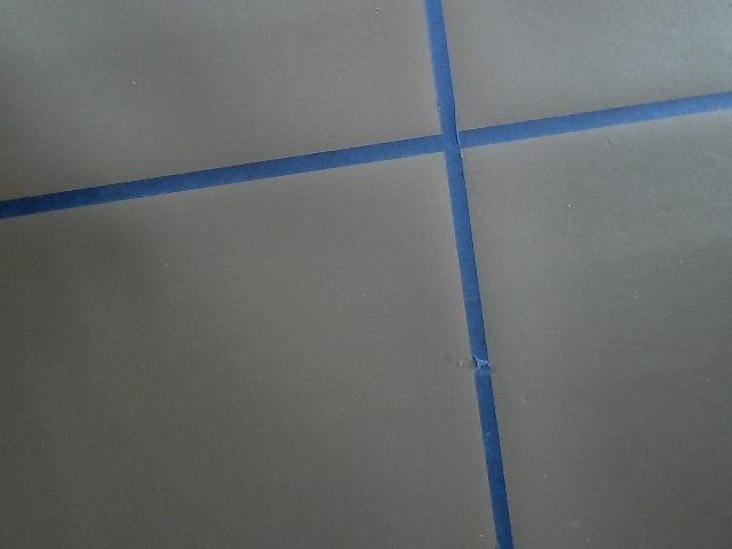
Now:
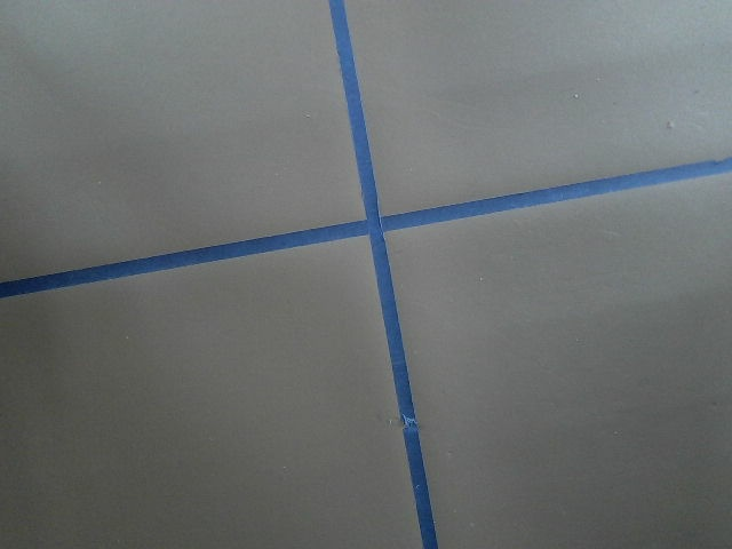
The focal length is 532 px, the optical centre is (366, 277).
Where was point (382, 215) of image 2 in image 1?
[460, 129]
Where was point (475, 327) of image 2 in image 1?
[559, 260]
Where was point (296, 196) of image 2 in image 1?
[362, 104]
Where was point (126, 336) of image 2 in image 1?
[165, 262]
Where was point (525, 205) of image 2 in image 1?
[623, 121]
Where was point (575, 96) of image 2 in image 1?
out of view
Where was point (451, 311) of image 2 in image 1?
[533, 242]
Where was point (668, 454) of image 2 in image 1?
out of view
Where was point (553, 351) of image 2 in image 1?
[644, 289]
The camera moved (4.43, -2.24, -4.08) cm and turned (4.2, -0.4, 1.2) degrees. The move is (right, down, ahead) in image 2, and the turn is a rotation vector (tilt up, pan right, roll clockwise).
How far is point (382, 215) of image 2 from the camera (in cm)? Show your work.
In image 1: (460, 129)
Lens distortion: small
Corrected for the turn = (460, 129) rotated by (-4.2, 0.4, -1.2) degrees = (459, 168)
Disparity in x = 459 − 382 = 77 px
Pixels from centre = 459 − 366 = 93 px
Depth = (focal length × move right − pixels from centre × move ahead) / disparity = (532 × 4.43 − 93 × (-4.08)) / 77 = (2356.76 − (-379.44)) / 77 = 2736.2 / 77 = 35.5 cm
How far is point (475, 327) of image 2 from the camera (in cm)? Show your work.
In image 1: (559, 260)
Lens distortion: small
Corrected for the turn = (559, 260) rotated by (-4.2, 0.4, -1.2) degrees = (563, 295)
Disparity in x = 563 − 475 = 88 px
Pixels from centre = 563 − 366 = 197 px
Depth = (focal length × move right − pixels from centre × move ahead) / disparity = (532 × 4.43 − 197 × (-4.08)) / 88 = (2356.76 − (-803.76)) / 88 = 3160.52 / 88 = 35.9 cm
